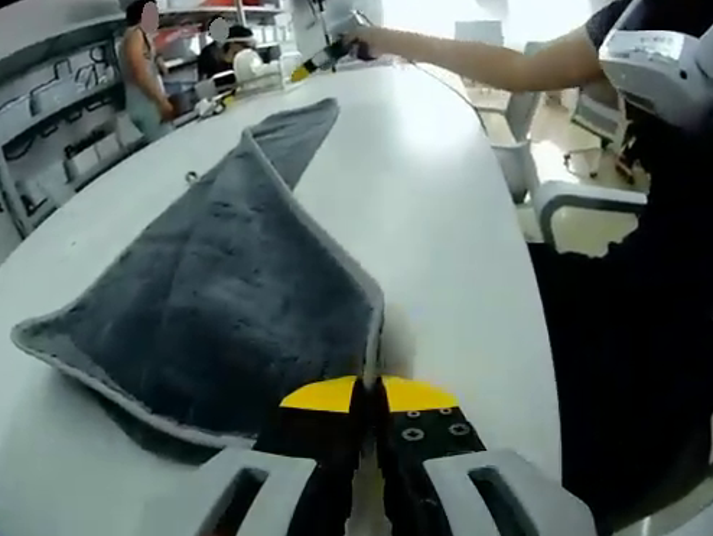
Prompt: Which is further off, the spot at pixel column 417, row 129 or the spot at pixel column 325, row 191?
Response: spot at pixel column 417, row 129

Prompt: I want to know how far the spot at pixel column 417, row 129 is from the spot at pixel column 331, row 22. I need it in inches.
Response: 11.5

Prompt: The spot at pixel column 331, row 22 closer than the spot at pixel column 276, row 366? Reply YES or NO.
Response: NO

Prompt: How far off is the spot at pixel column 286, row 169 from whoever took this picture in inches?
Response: 13.8

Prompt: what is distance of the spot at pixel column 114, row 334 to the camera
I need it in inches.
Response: 6.4

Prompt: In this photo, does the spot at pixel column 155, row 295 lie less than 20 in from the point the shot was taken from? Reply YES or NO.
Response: YES

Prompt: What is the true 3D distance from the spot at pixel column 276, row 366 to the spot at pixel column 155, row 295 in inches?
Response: 5.1

